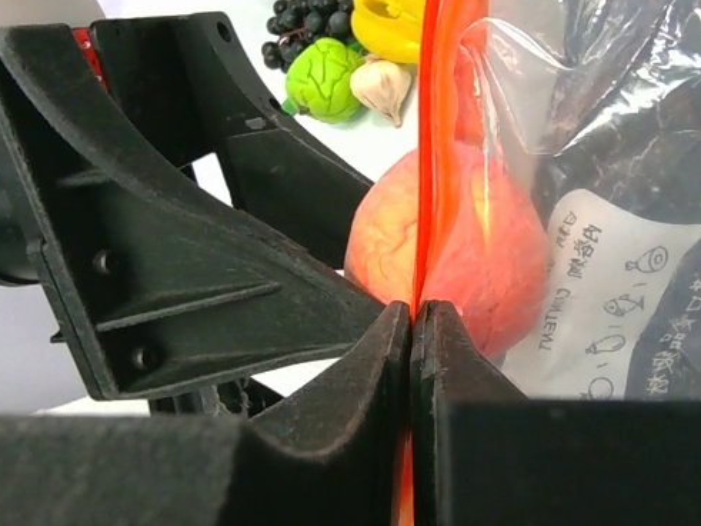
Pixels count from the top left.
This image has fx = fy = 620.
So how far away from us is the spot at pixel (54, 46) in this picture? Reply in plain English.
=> Maybe 16.1 centimeters.
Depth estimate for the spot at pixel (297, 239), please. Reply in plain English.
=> The camera is 23.2 centimeters from the spot at pixel (297, 239).
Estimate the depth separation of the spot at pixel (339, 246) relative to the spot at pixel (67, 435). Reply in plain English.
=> Just about 18.9 centimeters.
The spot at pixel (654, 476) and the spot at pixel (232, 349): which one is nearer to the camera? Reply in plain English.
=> The spot at pixel (654, 476), I think.
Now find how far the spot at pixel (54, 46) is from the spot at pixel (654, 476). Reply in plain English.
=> Around 16.9 centimeters, point to point.
